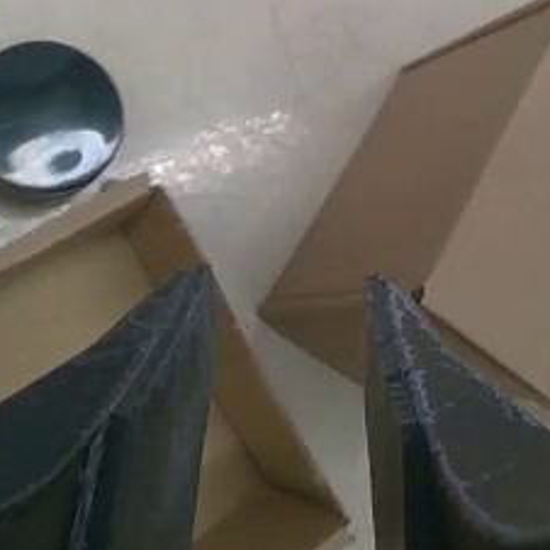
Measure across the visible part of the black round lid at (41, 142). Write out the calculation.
Real size ≈ 4.6 cm
Endpoints: (41, 42), (41, 200)
Apparent size = 200 − 42 = 158 px
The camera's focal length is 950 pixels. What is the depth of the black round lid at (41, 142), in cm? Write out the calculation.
Depth = focal length × real size / apparent size = 950 × 4.6 / 158 = 27.7 cm
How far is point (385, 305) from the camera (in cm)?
12.7
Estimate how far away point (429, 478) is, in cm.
7.5
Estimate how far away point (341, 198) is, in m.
0.33
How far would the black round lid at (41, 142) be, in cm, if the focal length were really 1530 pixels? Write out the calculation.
Depth = focal length × real size / apparent size = 1530 × 4.6 / 158 = 44.5 cm
